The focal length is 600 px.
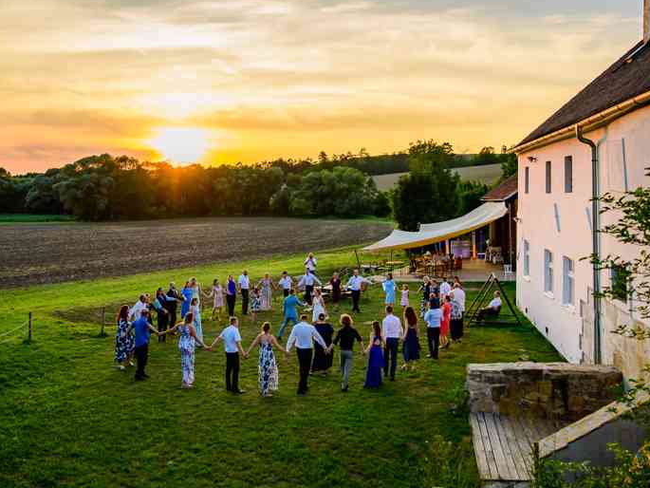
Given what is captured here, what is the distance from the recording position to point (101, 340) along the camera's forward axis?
53.4 feet

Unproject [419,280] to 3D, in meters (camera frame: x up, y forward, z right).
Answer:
(-1.65, 27.27, 4.29)

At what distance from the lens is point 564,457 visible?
7582 millimetres

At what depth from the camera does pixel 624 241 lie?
4.89 m

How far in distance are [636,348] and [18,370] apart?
476 inches

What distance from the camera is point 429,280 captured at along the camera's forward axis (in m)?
20.1

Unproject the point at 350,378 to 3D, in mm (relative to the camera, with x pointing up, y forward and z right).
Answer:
(-2790, 12542, 532)

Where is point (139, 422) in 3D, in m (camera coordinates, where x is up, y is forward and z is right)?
(-3.03, 10.19, -3.15)

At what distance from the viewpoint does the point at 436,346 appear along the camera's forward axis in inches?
551

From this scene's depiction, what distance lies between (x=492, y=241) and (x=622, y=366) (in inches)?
923

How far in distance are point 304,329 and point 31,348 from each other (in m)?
7.57

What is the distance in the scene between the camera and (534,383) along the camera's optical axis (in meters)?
9.94

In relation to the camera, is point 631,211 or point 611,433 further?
point 611,433

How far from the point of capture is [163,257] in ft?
140

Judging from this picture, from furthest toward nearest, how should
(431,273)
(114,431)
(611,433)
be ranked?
(431,273), (114,431), (611,433)

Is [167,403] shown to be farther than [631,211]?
Yes

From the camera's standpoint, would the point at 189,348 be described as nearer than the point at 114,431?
No

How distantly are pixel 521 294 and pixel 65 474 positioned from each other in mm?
15471

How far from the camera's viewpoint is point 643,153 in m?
9.08

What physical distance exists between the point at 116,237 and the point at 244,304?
44943 millimetres

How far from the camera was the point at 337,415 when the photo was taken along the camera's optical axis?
10321 mm

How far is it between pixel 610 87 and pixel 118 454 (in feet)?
39.5

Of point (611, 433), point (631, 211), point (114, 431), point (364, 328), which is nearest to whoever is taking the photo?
point (631, 211)
